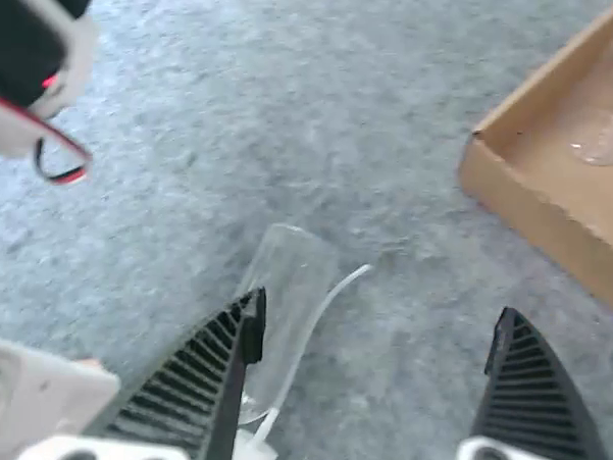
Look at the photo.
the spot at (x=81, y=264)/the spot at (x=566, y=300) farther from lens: spot at (x=81, y=264)
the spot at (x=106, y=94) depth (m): 0.341
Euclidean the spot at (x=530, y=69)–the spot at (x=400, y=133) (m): 0.098
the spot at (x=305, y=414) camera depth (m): 0.232
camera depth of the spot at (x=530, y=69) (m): 0.303
